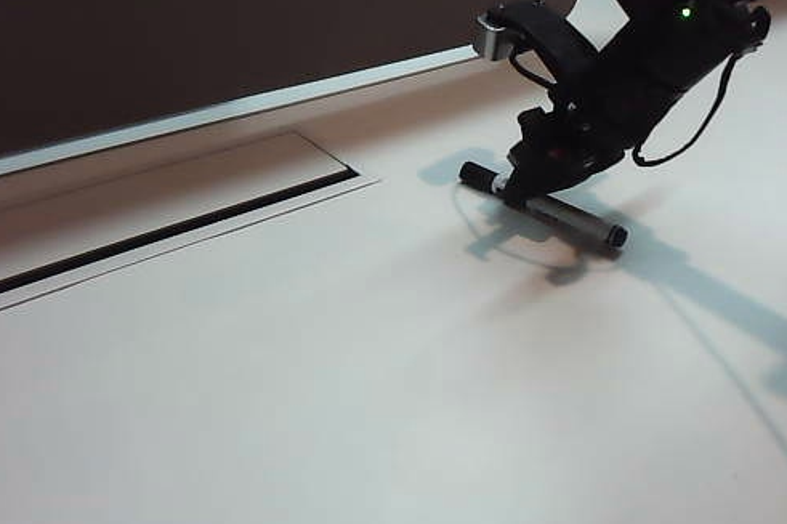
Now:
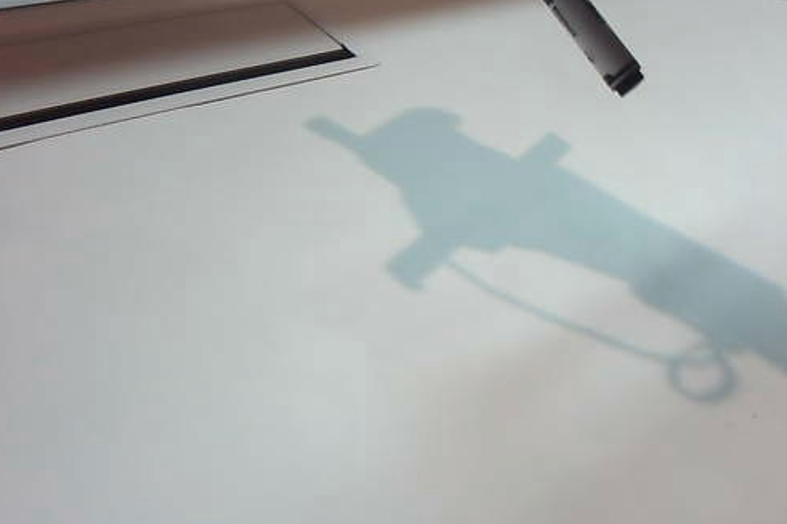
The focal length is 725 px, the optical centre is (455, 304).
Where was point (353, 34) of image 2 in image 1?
[356, 154]
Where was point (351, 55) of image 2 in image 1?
[355, 174]
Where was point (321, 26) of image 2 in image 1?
[326, 150]
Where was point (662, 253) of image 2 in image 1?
[647, 333]
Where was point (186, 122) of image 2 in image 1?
[213, 251]
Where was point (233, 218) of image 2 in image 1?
[258, 335]
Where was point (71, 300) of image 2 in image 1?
[121, 423]
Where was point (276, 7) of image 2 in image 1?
[287, 136]
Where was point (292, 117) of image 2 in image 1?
[306, 237]
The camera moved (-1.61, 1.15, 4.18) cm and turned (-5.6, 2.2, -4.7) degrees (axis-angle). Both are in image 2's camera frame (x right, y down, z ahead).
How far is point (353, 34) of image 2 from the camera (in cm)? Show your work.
Same point in image 1: (356, 154)
Lens distortion: small
Without the rotation = (356, 154) rotated by (5.6, -2.2, 4.7) degrees = (341, 68)
Parallax in y = 68 - 34 = 34 px
Pixels from centre = 68 - 304 = -236 px
Depth = (focal length × move down - pixels from centre × move ahead) / parallax = (725 × 1.15 - (-236) × 4.18) / 34 = (833.75 - (-986.48)) / 34 = 1820.23 / 34 = 53.5 cm
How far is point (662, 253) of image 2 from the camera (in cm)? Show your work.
Same point in image 1: (647, 333)
Lens distortion: small
Without the rotation = (647, 333) rotated by (5.6, -2.2, 4.7) degrees = (617, 277)
Parallax in x = 617 - 662 = -45 px
Pixels from centre = 617 - 455 = 162 px
Depth = (focal length × move right - pixels from centre × move ahead) / parallax = (725 × (-1.61) - 162 × 4.18) / (-45) = (-1167.25 - 677.16) / (-45) = -1844.41 / (-45) = 41.0 cm
